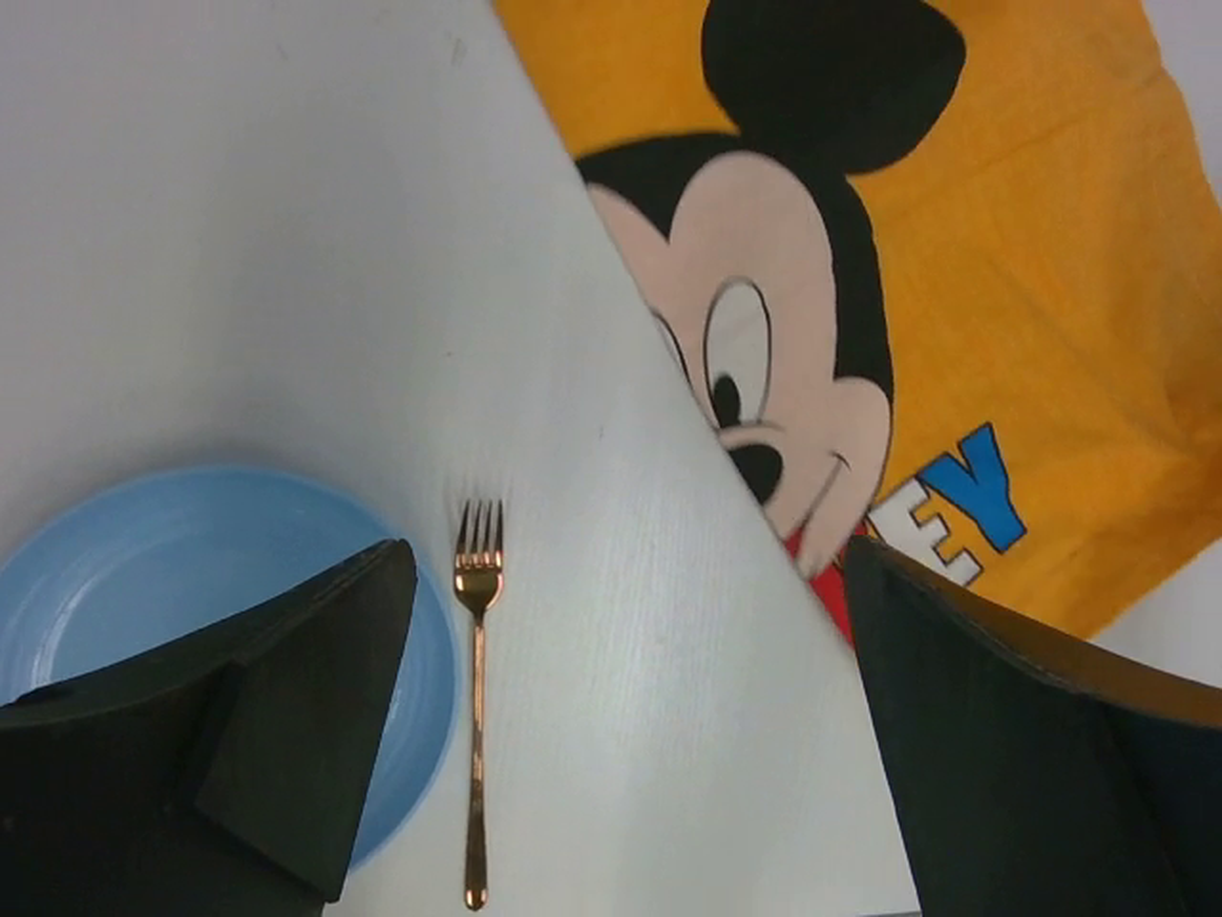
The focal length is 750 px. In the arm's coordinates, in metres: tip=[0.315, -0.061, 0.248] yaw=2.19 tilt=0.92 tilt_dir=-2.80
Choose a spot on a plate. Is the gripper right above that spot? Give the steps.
Plate: pixel (172, 612)
Where the gripper would land: (471, 500)
Error right in the picture: about -0.131 m
Error up in the picture: about -0.048 m
Picture right, in the arm's axes = (cos(yaw), sin(yaw)) = (cos(2.19), sin(2.19)) = (-0.580, 0.814)
Picture up, in the arm's axes = (-sin(yaw), cos(yaw)) = (-0.814, -0.580)
Move = error right * picture right + error up * picture up = -0.131 * (-0.580, 0.814) + (-0.048) * (-0.814, -0.580) = (0.115, -0.079) m
Target = tip + move = (0.315, -0.061) + (0.115, -0.079) = (0.430, -0.140) m
Distance to move = sqrt(0.115^2 + (-0.079)^2) = 0.140 m
Lined up (within 0.02 m)? 0.140 >= 0.02, so no
